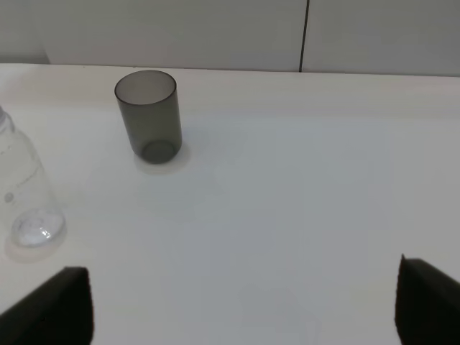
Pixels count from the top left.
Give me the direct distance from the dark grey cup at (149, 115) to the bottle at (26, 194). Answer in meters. approximately 0.142 m
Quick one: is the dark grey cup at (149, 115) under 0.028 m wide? no
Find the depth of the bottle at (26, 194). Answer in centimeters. approximately 40.4 cm
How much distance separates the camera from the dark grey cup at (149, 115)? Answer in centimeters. approximately 46.2 cm
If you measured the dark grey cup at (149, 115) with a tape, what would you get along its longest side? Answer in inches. approximately 4.2 in
